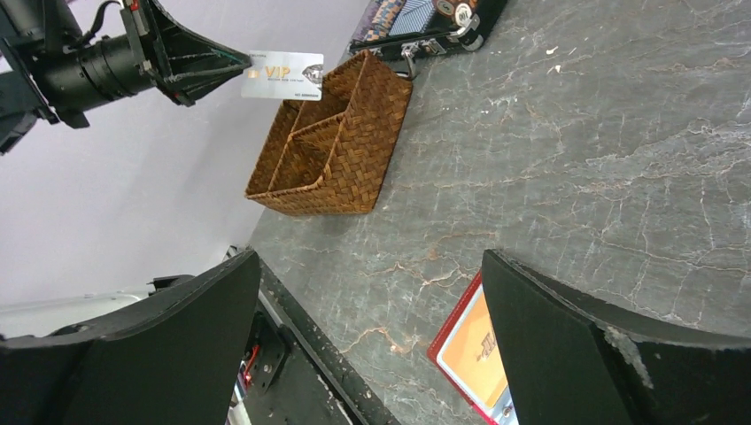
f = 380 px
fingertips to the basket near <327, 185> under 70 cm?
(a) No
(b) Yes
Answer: (b)
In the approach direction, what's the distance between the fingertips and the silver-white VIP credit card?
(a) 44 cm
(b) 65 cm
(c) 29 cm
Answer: (c)
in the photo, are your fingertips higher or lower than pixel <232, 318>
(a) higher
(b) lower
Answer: (a)
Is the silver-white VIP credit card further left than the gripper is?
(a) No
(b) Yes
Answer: (b)
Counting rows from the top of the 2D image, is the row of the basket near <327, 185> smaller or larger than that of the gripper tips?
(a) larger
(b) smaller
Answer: (b)
